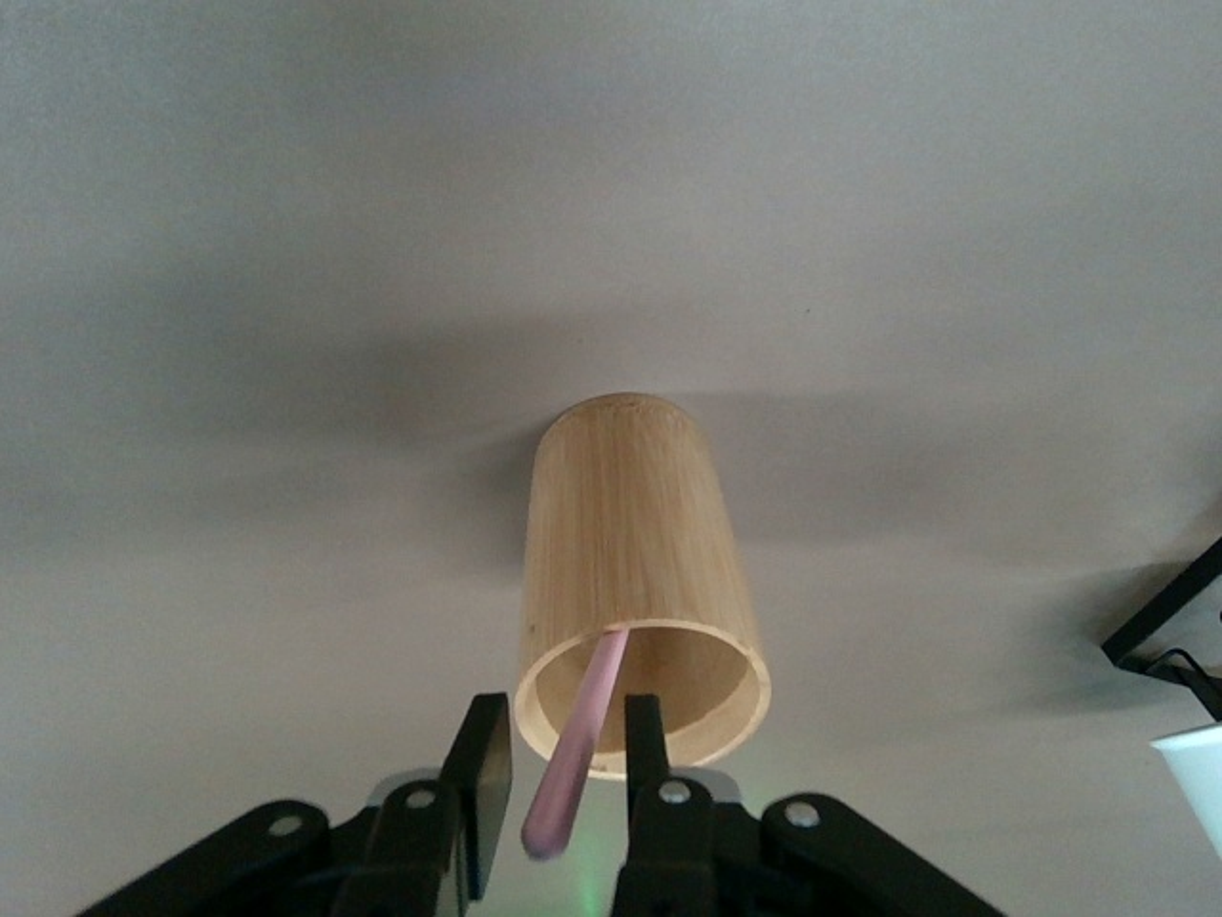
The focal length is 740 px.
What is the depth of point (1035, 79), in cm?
24.1
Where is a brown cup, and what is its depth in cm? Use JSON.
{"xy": [634, 574], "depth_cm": 22.6}
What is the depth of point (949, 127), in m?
0.249
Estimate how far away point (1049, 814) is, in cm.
52.5
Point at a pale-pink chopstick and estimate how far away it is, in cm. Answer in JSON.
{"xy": [575, 761], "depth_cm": 15.4}
